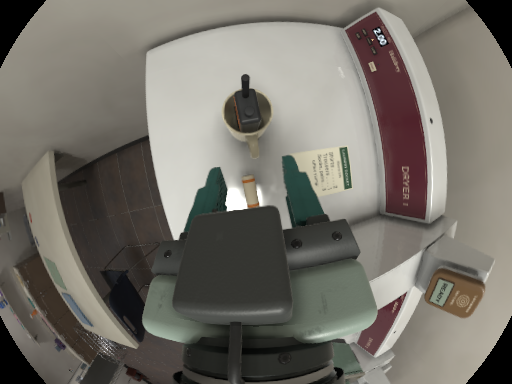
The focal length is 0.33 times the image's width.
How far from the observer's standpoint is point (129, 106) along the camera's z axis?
56.6 cm

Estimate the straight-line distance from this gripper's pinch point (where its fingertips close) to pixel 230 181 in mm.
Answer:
203

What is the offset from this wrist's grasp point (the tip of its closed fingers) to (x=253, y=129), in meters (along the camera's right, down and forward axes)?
(-0.002, -0.087, 0.115)

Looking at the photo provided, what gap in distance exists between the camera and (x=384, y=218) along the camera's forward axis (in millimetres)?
363

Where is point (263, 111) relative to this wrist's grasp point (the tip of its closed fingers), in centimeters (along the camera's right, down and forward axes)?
(1.7, -13.4, 14.0)

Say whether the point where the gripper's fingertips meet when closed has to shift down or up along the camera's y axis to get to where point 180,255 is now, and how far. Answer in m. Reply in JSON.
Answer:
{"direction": "down", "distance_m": 0.047}

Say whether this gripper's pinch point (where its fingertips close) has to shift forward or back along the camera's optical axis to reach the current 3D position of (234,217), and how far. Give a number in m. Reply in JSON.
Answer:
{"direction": "back", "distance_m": 0.103}

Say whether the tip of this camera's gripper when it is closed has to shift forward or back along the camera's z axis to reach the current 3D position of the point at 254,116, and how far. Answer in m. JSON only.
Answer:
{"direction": "forward", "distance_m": 0.062}

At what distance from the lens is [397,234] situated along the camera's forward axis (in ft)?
0.904

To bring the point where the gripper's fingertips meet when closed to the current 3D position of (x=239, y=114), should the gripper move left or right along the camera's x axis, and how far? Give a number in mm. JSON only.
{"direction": "left", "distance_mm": 20}

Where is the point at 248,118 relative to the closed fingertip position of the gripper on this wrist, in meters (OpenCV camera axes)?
(-0.008, -0.084, 0.062)

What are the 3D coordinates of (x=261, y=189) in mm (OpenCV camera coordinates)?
(12, -5, 360)

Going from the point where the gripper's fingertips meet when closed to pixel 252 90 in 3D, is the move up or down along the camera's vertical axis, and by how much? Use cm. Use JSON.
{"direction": "up", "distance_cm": 12.6}

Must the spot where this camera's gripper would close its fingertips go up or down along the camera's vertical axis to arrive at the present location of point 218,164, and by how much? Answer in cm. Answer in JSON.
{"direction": "up", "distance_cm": 4.0}

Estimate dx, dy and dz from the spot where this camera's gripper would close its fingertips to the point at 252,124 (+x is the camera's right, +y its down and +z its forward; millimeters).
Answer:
(-2, -80, 76)

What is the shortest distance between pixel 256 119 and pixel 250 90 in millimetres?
45

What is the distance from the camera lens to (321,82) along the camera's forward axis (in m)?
0.326

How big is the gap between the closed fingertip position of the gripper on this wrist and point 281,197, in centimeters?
21.7

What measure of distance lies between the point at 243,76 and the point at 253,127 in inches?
3.97

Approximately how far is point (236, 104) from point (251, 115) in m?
0.032
